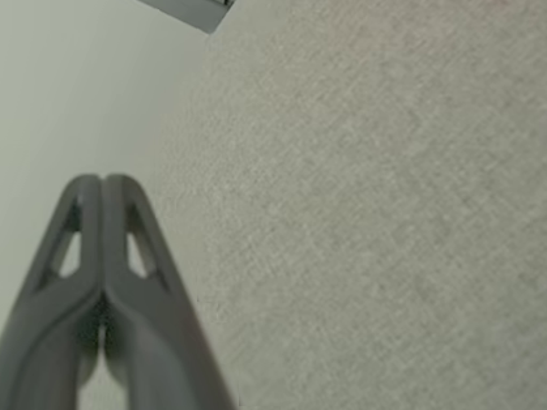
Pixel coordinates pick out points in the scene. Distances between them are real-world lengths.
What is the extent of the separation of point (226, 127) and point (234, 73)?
0.129 ft

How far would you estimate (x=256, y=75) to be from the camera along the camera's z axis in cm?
34.4

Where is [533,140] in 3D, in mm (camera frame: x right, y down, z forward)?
(70, -19, 200)

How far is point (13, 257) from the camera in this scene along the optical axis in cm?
88.6

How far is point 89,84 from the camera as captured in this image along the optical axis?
0.741 m

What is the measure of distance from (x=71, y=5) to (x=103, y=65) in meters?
0.084

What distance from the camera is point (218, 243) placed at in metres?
0.308

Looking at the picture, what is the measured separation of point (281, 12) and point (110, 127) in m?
0.481

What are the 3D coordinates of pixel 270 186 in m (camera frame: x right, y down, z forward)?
(-0.003, -0.009, 0.291)

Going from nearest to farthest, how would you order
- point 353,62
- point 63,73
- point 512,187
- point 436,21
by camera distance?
point 512,187, point 436,21, point 353,62, point 63,73

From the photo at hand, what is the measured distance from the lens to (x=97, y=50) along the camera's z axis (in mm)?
715

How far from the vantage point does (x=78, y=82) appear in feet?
2.413

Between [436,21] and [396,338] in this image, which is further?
[436,21]

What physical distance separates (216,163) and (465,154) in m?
0.153

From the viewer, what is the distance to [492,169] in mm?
206

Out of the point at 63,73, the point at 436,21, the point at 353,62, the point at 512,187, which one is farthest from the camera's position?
the point at 63,73

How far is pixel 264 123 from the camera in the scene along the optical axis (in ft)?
1.034

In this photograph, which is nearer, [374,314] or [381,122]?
[374,314]

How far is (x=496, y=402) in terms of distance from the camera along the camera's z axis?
18.5cm

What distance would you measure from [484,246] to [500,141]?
3.1 cm

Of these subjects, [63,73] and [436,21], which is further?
[63,73]

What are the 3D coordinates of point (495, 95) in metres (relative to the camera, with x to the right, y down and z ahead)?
(0.064, -0.033, 0.214)

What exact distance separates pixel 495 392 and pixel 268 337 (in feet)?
0.300
